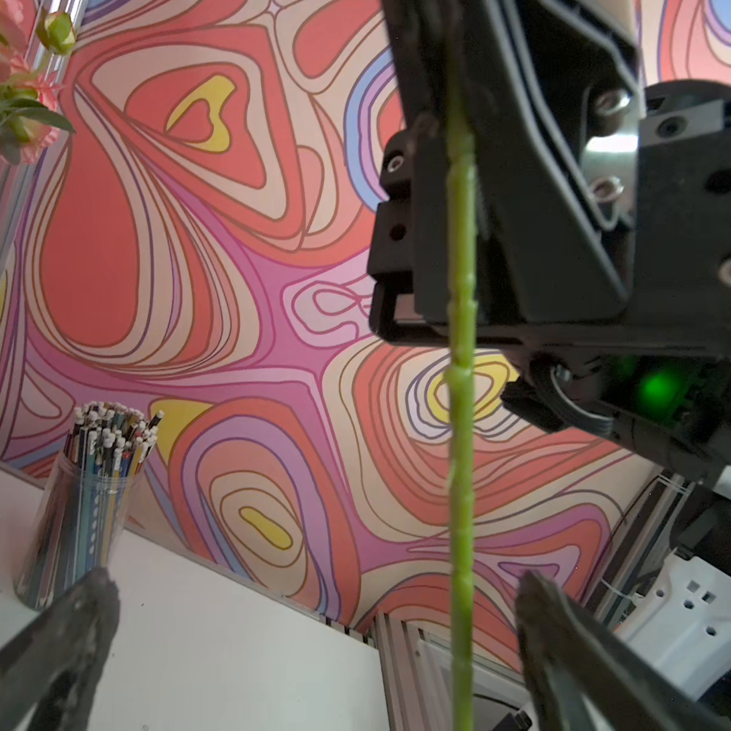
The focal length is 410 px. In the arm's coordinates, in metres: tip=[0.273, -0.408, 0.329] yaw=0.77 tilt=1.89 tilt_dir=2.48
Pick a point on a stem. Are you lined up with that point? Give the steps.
Stem: pixel (462, 145)
Spot straight below the gripper: (308, 590)
Offset right in the image ≈ -0.009 m, after correcting for the viewing angle (in raw pixels, the point is right of the landing spot)
Offset up in the image ≈ -0.007 m, after correcting for the viewing angle (in raw pixels, the point is above the landing spot)
Image right, in the arm's axes = (cos(yaw), sin(yaw)) = (cos(0.77), sin(0.77)) = (0.718, 0.696)
Image up, in the arm's axes = (-sin(yaw), cos(yaw)) = (-0.696, 0.718)
Move = offset right * image right + offset up * image up = -0.009 * (0.718, 0.696) + (-0.007) * (-0.696, 0.718) = (-0.002, -0.011) m
New position = tip + move = (0.273, -0.408) + (-0.002, -0.011) = (0.271, -0.419) m
Length of the move = sqrt((-0.002)^2 + (-0.011)^2) = 0.011 m
Lined up (within 0.02 m)? 0.011 < 0.02, so yes
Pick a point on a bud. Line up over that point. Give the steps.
Bud: pixel (56, 28)
Spot straight below the gripper: (308, 590)
Offset right in the image ≈ -0.296 m
Offset up in the image ≈ 0.271 m
Image right, in the arm's axes = (cos(yaw), sin(yaw)) = (cos(0.77), sin(0.77)) = (0.718, 0.696)
Image up, in the arm's axes = (-sin(yaw), cos(yaw)) = (-0.696, 0.718)
Move = offset right * image right + offset up * image up = -0.296 * (0.718, 0.696) + 0.271 * (-0.696, 0.718) = (-0.401, -0.011) m
New position = tip + move = (0.273, -0.408) + (-0.401, -0.011) = (-0.128, -0.419) m
Length of the move = sqrt((-0.401)^2 + (-0.011)^2) = 0.401 m
Lined up before moving (within 0.02 m)? 0.401 >= 0.02, so no
